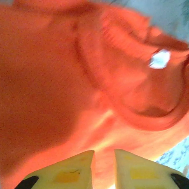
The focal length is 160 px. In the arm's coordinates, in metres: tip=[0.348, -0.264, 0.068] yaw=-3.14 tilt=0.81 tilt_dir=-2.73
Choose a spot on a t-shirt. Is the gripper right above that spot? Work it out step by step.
T-shirt: pixel (42, 82)
Where the gripper would land: (79, 145)
Error right in the picture ≈ -0.020 m
Error up in the picture ≈ 0.044 m
Picture right, in the arm's axes = (cos(yaw), sin(yaw)) = (cos(-3.14), sin(-3.14)) = (-1.000, -0.002)
Picture up, in the arm's axes = (-sin(yaw), cos(yaw)) = (0.002, -1.000)
Move = error right × picture right + error up × picture up = -0.020 × (-1.000, -0.002) + 0.044 × (0.002, -1.000) = (0.020, -0.044) m
Target = tip + move = (0.348, -0.264) + (0.020, -0.044) = (0.368, -0.308) m
Length of the move = √(0.020² + (-0.044)²) = 0.048 m
Lined up (within 0.02 m)? 0.048 ≥ 0.02, so no
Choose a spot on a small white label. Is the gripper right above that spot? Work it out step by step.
Small white label: pixel (159, 59)
Where the gripper would land: (79, 145)
Error right in the picture ≈ 0.092 m
Error up in the picture ≈ 0.062 m
Picture right, in the arm's axes = (cos(yaw), sin(yaw)) = (cos(-3.14), sin(-3.14)) = (-1.000, -0.002)
Picture up, in the arm's axes = (-sin(yaw), cos(yaw)) = (0.002, -1.000)
Move = error right × picture right + error up × picture up = 0.092 × (-1.000, -0.002) + 0.062 × (0.002, -1.000) = (-0.092, -0.062) m
Target = tip + move = (0.348, -0.264) + (-0.092, -0.062) = (0.256, -0.326) m
Length of the move = √((-0.092)² + (-0.062)²) = 0.111 m
Lined up (within 0.02 m)? 0.111 ≥ 0.02, so no
